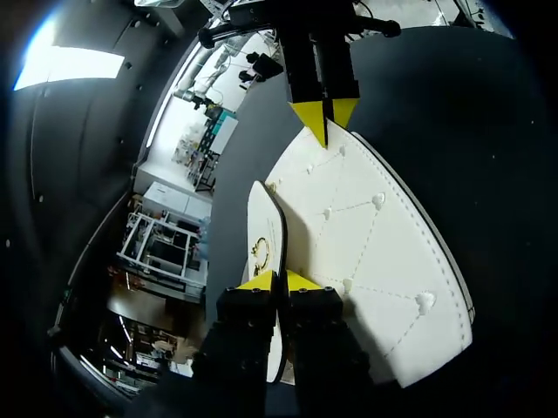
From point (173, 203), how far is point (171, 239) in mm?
1180

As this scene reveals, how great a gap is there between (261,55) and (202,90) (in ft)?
7.818

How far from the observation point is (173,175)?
501.3cm

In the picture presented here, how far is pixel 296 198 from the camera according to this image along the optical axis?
148 mm

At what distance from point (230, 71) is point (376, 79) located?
5561 mm

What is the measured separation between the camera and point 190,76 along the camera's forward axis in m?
1.048

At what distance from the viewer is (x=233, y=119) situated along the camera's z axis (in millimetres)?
1387

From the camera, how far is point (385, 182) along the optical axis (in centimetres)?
7.8

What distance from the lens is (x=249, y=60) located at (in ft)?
10.810

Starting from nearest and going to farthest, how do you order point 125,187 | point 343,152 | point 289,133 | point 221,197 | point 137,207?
1. point 343,152
2. point 289,133
3. point 221,197
4. point 137,207
5. point 125,187

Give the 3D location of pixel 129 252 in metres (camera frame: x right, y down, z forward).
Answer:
(-2.898, 0.875, 2.634)

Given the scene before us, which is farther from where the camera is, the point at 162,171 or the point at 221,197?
the point at 162,171

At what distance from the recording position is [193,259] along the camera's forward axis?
367.7 centimetres

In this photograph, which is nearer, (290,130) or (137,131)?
(290,130)

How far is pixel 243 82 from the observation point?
434.7cm

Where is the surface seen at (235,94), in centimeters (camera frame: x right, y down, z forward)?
(-122.5, -320.9, 445.8)

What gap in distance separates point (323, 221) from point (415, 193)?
7.0cm
